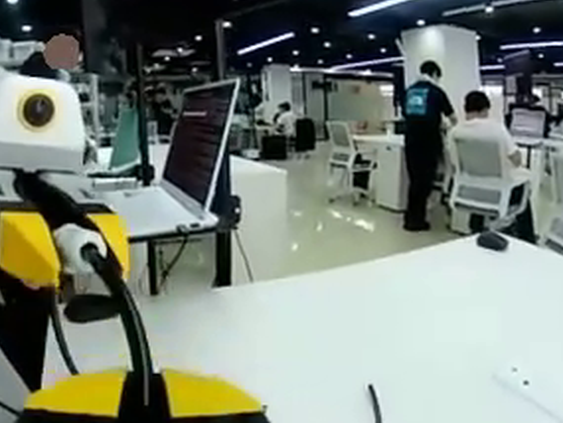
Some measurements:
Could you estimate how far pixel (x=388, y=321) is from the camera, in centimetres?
68.0 centimetres or so.
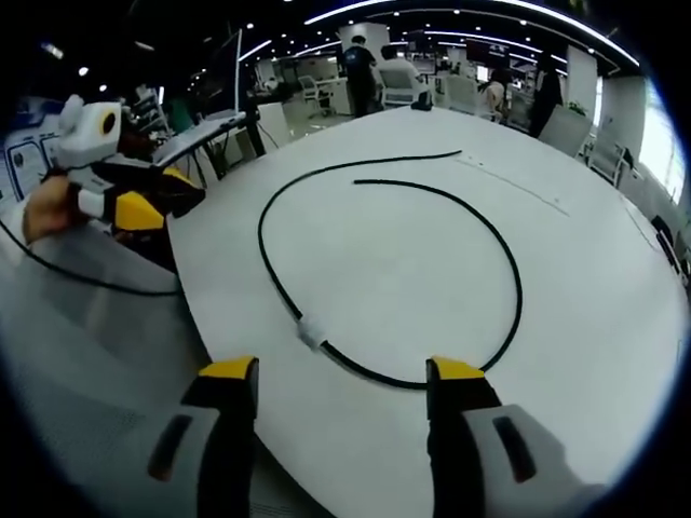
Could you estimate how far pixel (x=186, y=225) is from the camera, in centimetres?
39.6 centimetres or so.
